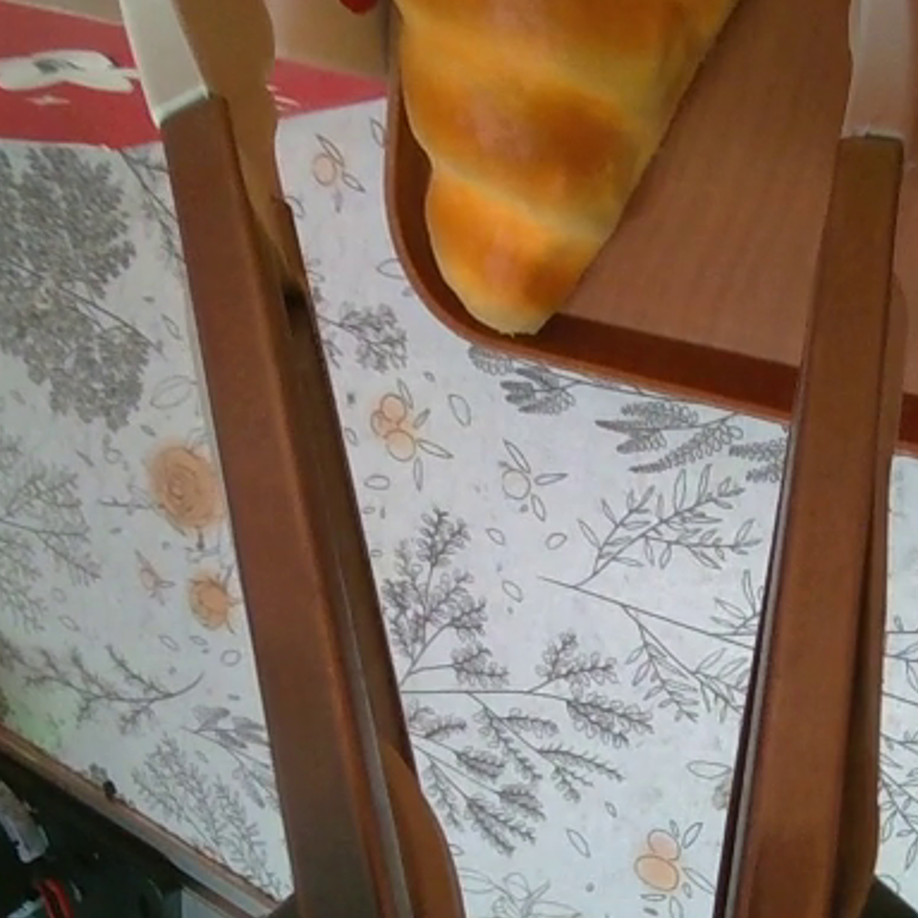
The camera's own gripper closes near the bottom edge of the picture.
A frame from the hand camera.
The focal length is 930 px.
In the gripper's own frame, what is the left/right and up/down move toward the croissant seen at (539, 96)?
0.007 metres to the left / 0.074 metres up
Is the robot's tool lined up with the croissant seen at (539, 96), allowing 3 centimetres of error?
no
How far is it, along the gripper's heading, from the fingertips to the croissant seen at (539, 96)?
about 0.115 metres
